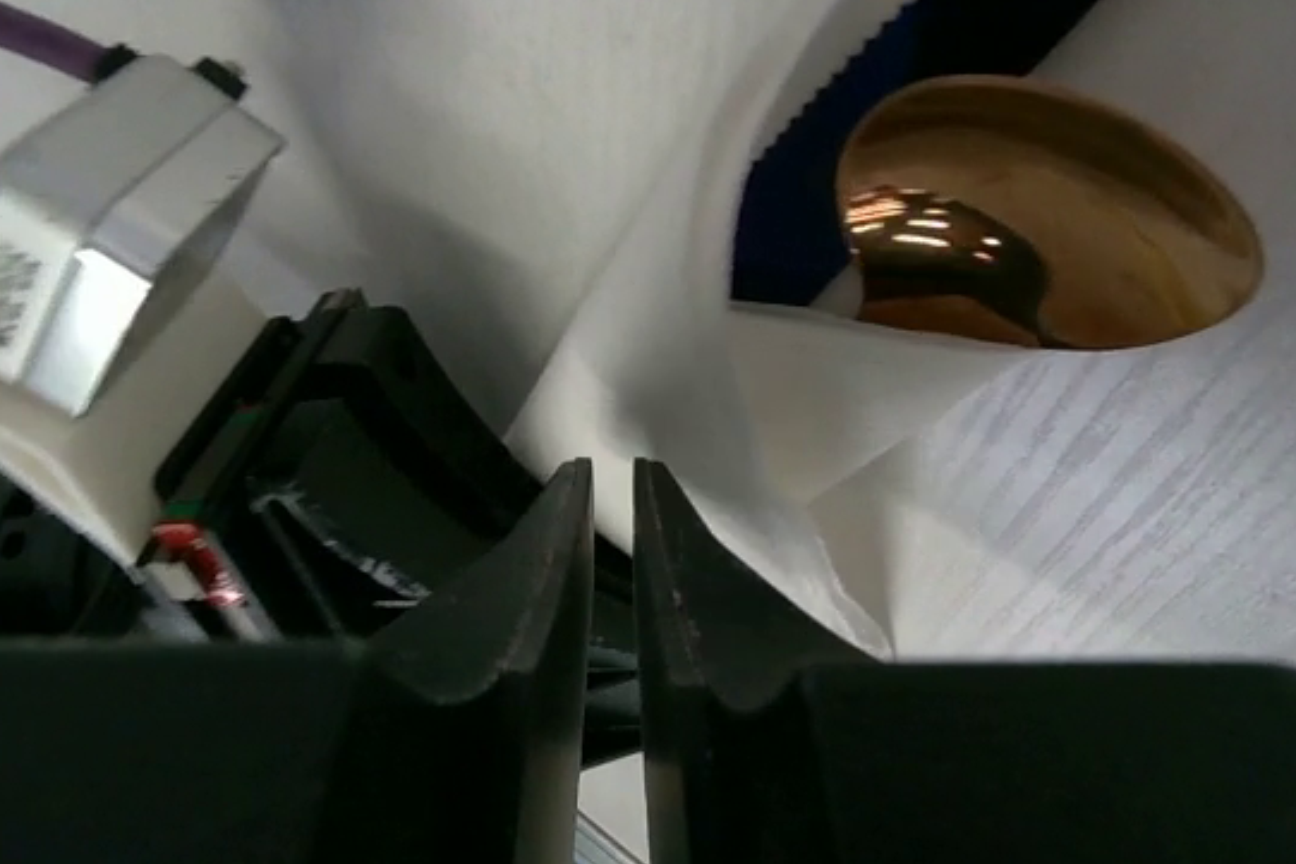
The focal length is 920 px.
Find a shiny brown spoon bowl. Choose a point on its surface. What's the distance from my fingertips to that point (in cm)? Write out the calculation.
Where the fingertips would meet: at (605, 470), depth ≈ 14.9 cm
Shiny brown spoon bowl: at (1048, 218), depth ≈ 9.4 cm
Forward = object depth − fingertip depth = 9.4 − 14.9 = -5.5 cm
Right of the fingertips ≈ 4.6 cm
Down from the fingertips ≈ -3.2 cm
Total distance = √(forward² + right² + down²) = √((-5.5)² + 4.6² + (-3.2)²) = 7.9 cm
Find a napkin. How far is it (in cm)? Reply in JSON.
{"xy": [808, 386], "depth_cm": 13.1}
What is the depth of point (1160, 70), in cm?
9.3
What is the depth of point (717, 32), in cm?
12.3
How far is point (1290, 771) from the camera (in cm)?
2.9
